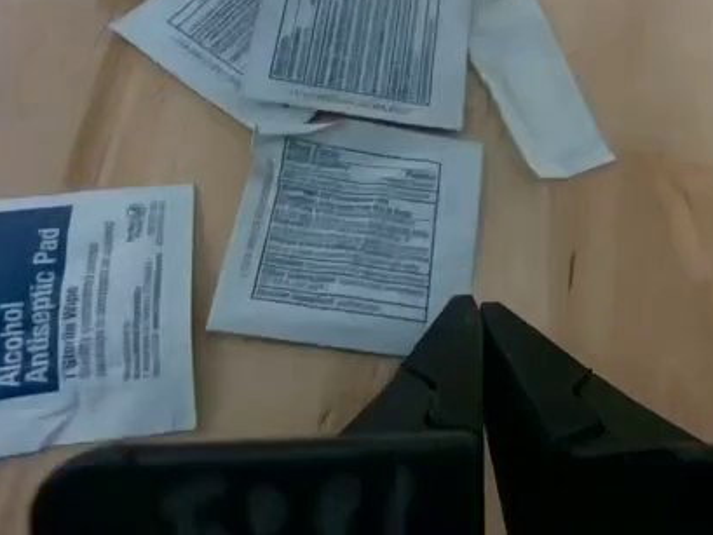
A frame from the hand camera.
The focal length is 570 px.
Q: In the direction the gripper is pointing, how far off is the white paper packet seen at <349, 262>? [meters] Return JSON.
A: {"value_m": 0.008}
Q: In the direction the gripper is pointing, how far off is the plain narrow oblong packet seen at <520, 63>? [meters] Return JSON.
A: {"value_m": 0.047}
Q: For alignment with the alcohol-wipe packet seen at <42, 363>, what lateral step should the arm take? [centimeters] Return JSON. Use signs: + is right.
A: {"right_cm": -8.0}
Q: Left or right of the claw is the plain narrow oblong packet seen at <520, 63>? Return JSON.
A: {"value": "right"}
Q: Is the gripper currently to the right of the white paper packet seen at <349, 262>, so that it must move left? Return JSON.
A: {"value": true}
